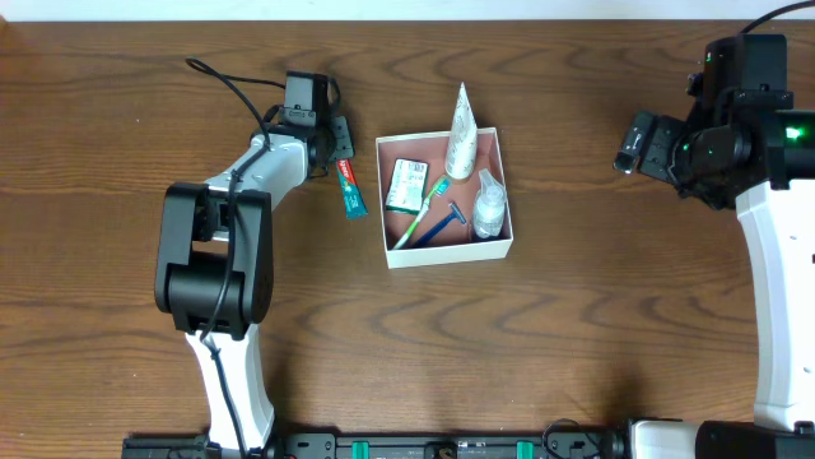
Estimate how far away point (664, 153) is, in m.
0.61
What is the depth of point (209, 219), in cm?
56.3
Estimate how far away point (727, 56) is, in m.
0.51
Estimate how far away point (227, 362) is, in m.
0.58
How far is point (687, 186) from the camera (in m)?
0.61
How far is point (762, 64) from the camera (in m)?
0.49
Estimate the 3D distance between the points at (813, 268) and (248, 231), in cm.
44.6
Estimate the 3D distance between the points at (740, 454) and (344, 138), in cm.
65.6
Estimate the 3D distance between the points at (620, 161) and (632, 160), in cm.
1.2
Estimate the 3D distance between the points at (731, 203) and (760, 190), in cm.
21.9
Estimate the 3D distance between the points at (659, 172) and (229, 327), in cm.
46.4
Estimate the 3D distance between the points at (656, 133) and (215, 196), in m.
0.46
